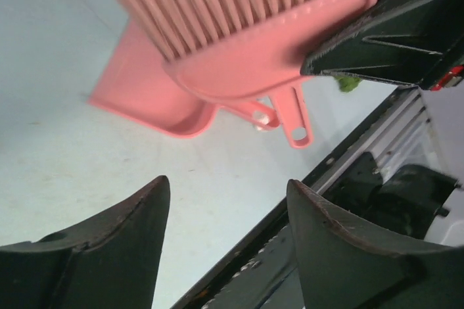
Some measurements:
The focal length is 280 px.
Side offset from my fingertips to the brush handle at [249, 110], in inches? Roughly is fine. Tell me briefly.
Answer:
Approximately 1 inch to the right.
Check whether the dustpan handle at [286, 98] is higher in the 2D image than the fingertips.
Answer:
Yes.
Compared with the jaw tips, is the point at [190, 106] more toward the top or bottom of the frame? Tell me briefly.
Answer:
The point at [190, 106] is closer to the top edge than the jaw tips.
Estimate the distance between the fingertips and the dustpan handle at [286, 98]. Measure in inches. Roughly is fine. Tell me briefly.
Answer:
My estimate: 3 inches.
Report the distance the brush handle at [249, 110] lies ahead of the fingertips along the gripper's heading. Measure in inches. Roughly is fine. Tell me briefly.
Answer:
Roughly 7 inches.
